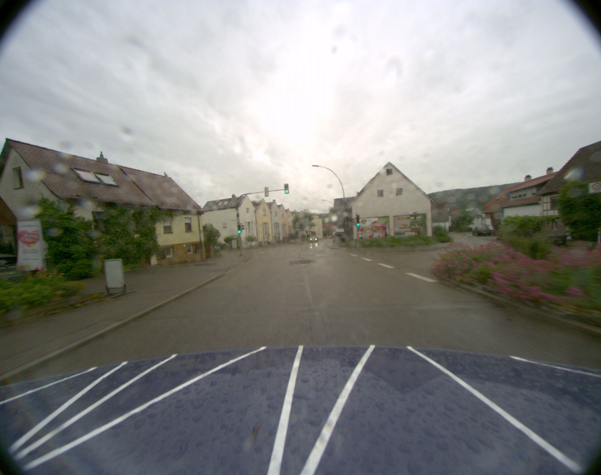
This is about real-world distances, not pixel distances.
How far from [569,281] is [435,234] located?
23.7 m

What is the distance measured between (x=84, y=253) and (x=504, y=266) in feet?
52.8

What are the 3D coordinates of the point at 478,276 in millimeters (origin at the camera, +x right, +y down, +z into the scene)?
(4443, 907, 5291)

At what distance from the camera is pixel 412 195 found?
79.5 feet

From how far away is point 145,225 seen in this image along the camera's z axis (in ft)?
46.0

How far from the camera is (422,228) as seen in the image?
79.5ft

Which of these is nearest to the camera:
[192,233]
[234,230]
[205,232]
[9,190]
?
[9,190]

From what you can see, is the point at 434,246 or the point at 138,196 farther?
the point at 434,246

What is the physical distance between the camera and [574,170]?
2033 centimetres

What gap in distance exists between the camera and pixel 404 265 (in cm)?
1039

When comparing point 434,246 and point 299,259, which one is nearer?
point 299,259

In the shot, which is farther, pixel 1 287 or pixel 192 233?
pixel 192 233

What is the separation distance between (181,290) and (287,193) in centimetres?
1465

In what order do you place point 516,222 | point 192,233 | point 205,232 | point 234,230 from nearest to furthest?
point 192,233 → point 205,232 → point 516,222 → point 234,230

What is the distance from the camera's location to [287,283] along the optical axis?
314 inches

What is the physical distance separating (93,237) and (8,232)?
17.0ft

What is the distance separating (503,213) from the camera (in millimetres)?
33809

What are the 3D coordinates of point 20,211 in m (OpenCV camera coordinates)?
(-15.12, -1.54, 11.36)

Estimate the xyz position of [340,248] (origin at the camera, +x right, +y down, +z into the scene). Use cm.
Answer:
(408, 95, 2242)

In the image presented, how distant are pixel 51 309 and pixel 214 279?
452 cm

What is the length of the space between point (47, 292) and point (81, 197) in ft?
29.7

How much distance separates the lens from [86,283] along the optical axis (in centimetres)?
959

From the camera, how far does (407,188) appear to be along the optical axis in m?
24.2
